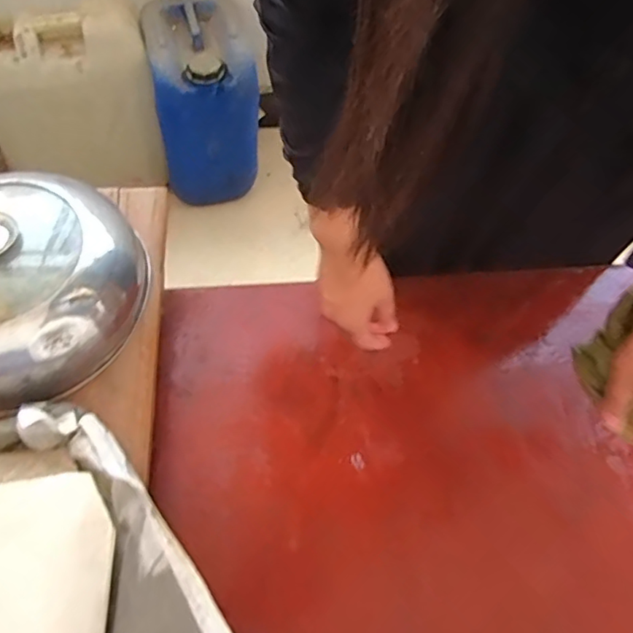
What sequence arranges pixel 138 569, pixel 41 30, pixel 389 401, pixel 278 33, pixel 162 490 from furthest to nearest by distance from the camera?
pixel 41 30 > pixel 389 401 > pixel 162 490 > pixel 138 569 > pixel 278 33

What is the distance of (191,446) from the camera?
0.577 meters

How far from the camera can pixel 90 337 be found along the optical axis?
516mm

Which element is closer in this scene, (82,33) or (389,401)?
(389,401)

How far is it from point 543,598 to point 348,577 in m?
0.193

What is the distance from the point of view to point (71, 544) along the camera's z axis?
42.5 centimetres

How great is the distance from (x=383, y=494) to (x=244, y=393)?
176 millimetres

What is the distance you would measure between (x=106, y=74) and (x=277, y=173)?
51.4 centimetres

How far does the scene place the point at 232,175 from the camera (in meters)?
1.305

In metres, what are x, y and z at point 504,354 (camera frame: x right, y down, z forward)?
(0.220, 0.042, 0.684)

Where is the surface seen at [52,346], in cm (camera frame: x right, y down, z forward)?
(-23.8, 2.6, 48.7)

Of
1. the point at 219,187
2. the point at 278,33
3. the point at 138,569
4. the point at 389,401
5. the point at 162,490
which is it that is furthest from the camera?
the point at 219,187

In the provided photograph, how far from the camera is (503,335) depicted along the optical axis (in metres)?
0.691

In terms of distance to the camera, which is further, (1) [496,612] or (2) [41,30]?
(2) [41,30]

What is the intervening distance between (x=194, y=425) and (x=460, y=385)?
300mm

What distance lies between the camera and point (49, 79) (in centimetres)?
97.6

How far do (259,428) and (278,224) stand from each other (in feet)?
2.911

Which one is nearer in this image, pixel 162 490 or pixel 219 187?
pixel 162 490

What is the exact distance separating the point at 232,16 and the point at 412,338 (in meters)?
0.849

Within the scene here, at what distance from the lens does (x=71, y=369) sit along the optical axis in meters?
0.516

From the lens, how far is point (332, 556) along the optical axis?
0.559m

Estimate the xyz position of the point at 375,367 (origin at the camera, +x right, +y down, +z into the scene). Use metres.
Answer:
(0.065, 0.054, 0.639)

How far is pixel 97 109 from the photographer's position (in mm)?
1082
